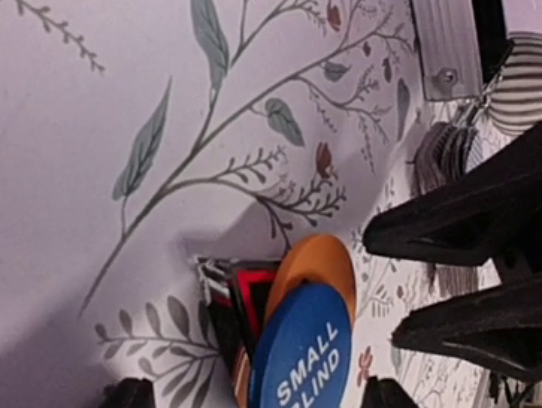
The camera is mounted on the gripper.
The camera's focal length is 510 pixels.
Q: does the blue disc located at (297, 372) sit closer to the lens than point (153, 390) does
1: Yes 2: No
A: 2
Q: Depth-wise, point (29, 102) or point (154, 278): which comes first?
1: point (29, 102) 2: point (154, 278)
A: 1
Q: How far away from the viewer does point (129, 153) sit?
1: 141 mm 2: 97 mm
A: 2
